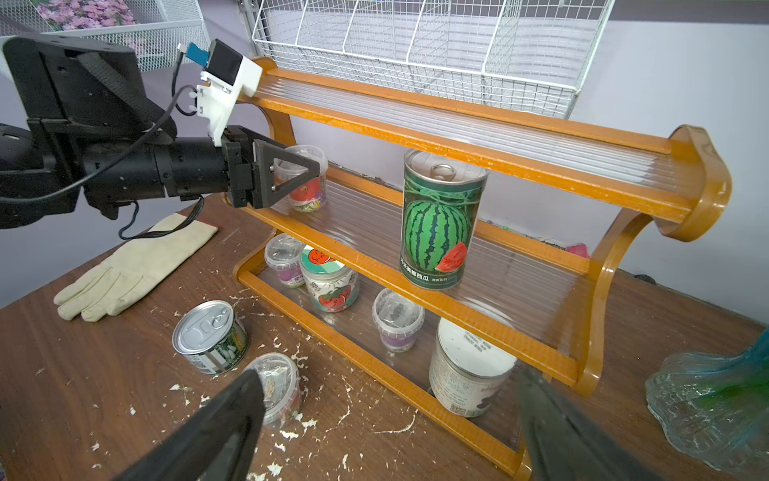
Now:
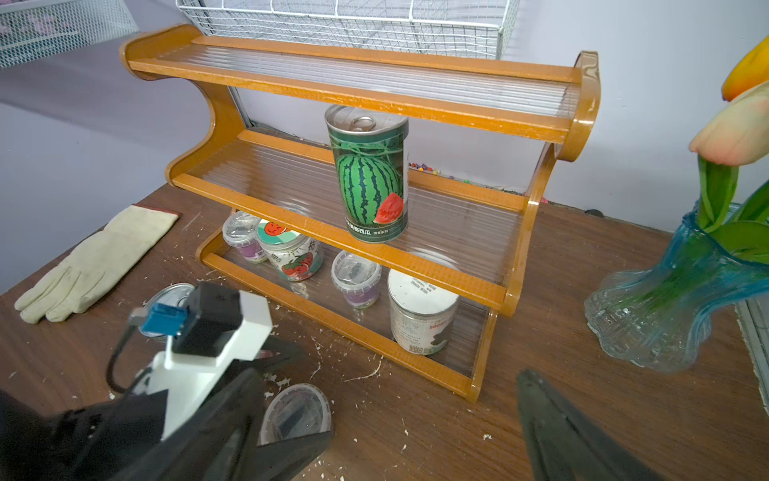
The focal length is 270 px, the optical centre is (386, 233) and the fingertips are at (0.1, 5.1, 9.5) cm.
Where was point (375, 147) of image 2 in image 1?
[456, 197]
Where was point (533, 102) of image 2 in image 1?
[633, 172]
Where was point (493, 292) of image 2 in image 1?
[564, 365]
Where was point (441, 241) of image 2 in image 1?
[498, 296]
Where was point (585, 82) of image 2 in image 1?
[707, 162]
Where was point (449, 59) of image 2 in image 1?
[529, 116]
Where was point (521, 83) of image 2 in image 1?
[613, 149]
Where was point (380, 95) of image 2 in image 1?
[467, 147]
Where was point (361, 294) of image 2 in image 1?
[401, 338]
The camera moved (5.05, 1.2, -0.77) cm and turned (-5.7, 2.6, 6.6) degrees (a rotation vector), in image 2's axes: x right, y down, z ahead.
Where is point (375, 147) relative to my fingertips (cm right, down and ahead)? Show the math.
In image 1: (456, 197)
Lens distortion: small
Without the rotation = (456, 197) rotated by (5.7, -2.6, -6.6) degrees = (438, 163)
Disparity in x = 438 - 375 = 63 px
Pixels from centre = 438 - 386 = 52 px
Depth = (focal length * move right - pixels from centre * move ahead) / disparity = (270 * 5.05 - 52 * (-0.77)) / 63 = (1363.5 - (-40.04)) / 63 = 1403.54 / 63 = 22.3 cm
Right of the camera ~ -0.9 cm
Down from the camera ~ -6.6 cm
From the fingertips = (right, down, depth) - fingertips = (-0.9, -6.6, 22.3) - (0.1, 5.1, 9.5) = (-1.0, -11.7, 12.8) cm
Between the fingers? no
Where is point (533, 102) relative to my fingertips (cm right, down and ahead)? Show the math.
In image 1: (633, 172)
Lens distortion: small
Without the rotation = (633, 172) rotated by (5.7, -2.6, -6.6) degrees = (609, 119)
Disparity in x = 609 - 533 = 76 px
Pixels from centre = 609 - 386 = 223 px
Depth = (focal length * move right - pixels from centre * move ahead) / disparity = (270 * 5.05 - 223 * (-0.77)) / 76 = (1363.5 - (-171.71)) / 76 = 1535.21 / 76 = 20.2 cm
Right of the camera ~ 11.0 cm
Down from the camera ~ -9.1 cm
From the fingertips = (right, down, depth) - fingertips = (11.0, -9.1, 20.2) - (0.1, 5.1, 9.5) = (10.9, -14.2, 10.7) cm
Between the fingers? no
